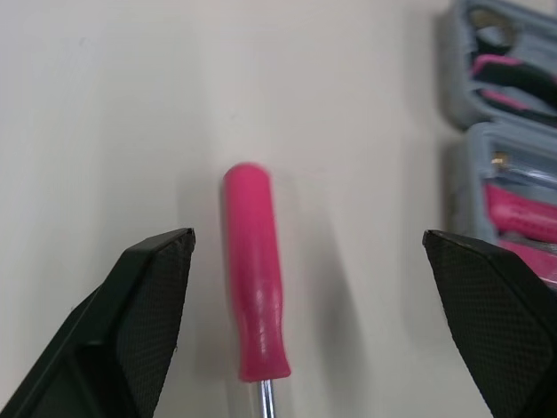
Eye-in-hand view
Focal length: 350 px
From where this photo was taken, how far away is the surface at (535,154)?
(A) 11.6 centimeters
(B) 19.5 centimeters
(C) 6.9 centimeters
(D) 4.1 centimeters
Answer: (B)
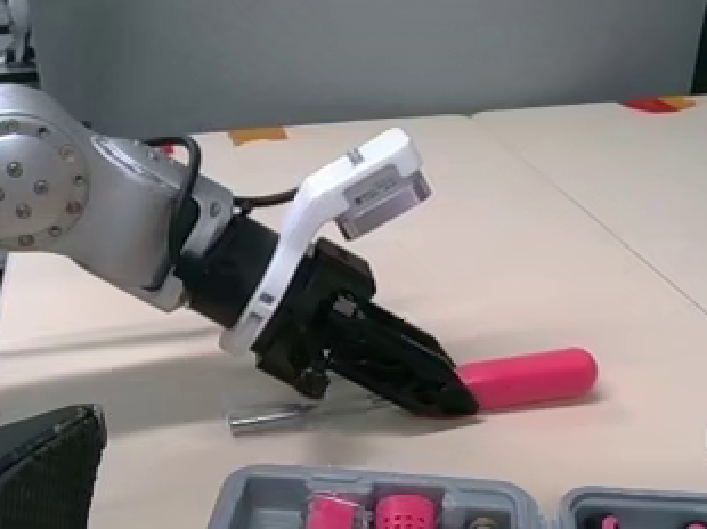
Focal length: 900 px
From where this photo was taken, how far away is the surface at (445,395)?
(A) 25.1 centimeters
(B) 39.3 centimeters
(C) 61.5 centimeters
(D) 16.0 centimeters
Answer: (B)
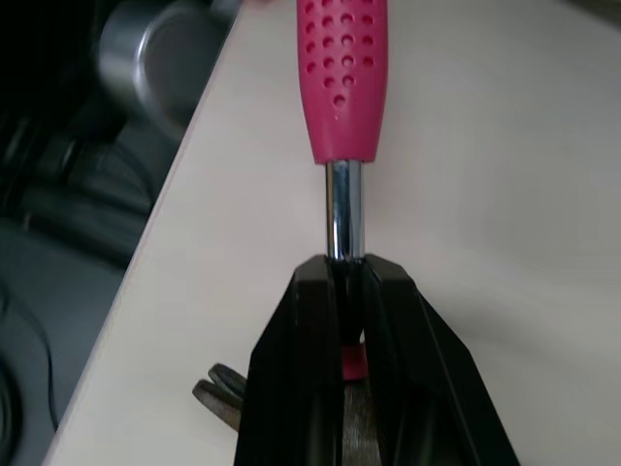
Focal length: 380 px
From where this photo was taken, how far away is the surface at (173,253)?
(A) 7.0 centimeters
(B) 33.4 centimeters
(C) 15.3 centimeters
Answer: (C)
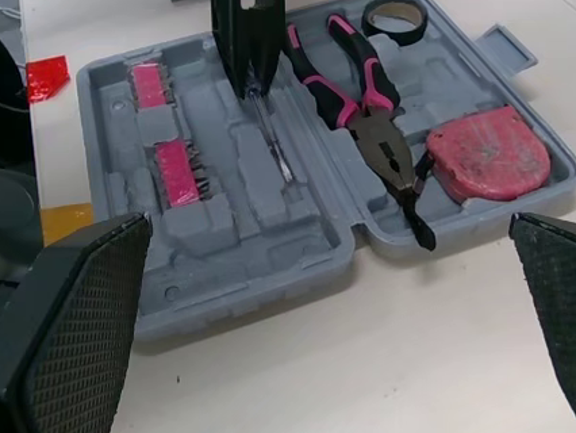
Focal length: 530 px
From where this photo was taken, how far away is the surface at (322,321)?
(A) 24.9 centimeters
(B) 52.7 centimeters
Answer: (A)
